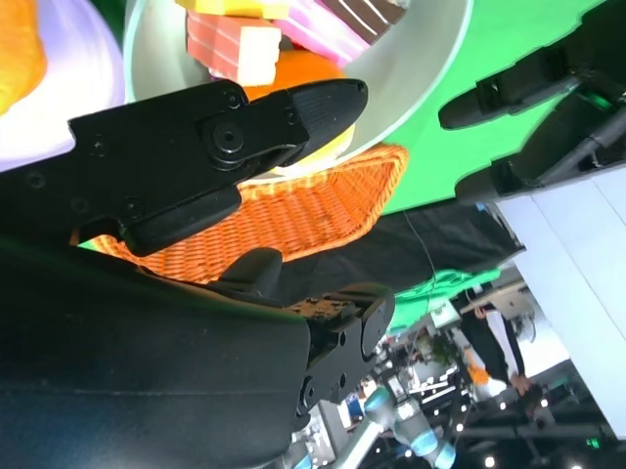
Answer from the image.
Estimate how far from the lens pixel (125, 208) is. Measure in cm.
Close to 6.7 cm.
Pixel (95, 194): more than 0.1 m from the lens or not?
No.
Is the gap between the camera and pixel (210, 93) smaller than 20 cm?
Yes.
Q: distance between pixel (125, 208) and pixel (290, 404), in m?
About 0.048 m.
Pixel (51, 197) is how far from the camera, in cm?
About 6.0 cm from the camera.
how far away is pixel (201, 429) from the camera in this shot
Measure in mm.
Roughly 60 mm from the viewpoint.
